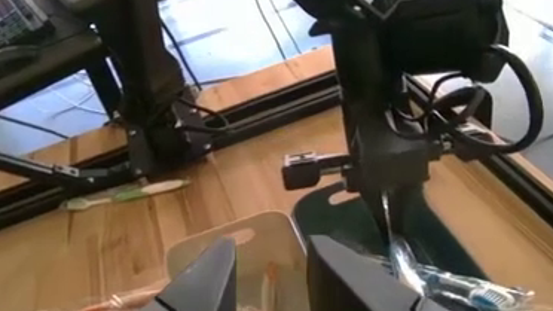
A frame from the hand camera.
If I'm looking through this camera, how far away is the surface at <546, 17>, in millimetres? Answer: 2428
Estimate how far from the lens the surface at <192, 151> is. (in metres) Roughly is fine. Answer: 0.72
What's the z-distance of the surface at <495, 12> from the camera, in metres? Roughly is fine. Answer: 0.35
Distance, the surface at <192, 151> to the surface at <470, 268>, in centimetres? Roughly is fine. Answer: 42
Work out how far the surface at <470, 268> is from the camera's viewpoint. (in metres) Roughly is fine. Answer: 0.45
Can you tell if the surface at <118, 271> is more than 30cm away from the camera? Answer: Yes.
